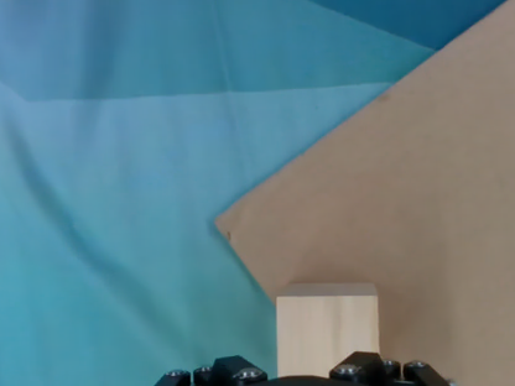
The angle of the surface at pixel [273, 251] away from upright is 88°.
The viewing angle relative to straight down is 8°.
